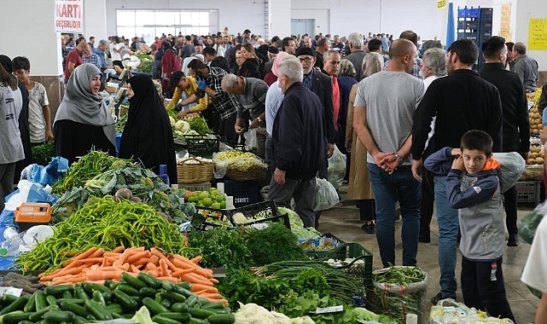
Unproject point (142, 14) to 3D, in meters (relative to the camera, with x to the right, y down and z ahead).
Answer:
(-6.97, -7.86, 40.06)

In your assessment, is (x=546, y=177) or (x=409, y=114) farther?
(x=546, y=177)

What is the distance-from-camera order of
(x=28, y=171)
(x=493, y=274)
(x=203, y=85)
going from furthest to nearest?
(x=203, y=85), (x=28, y=171), (x=493, y=274)

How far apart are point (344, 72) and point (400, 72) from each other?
3.21 meters

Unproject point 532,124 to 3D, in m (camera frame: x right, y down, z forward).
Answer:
(3.24, -0.48, 9.45)

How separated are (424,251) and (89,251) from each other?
13.7 ft

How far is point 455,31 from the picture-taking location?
1359 centimetres

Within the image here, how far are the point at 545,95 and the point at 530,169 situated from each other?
1297mm

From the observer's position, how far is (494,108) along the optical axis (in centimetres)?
550

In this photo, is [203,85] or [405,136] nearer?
[405,136]

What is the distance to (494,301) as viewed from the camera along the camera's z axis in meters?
4.96

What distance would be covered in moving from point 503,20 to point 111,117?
22.8 ft

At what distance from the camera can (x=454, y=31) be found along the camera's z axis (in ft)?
43.1

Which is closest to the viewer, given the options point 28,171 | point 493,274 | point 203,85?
point 493,274

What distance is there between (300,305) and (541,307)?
153cm

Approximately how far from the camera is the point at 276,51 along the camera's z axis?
1246 cm

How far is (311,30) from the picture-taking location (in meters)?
40.5

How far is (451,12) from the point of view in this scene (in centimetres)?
1330

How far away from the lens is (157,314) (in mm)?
2984

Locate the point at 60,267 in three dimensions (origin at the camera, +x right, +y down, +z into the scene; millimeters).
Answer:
(-1118, 552, 3957)

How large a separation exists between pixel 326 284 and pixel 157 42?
81.7 feet

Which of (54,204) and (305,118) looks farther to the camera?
(305,118)

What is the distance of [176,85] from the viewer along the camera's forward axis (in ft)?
35.3
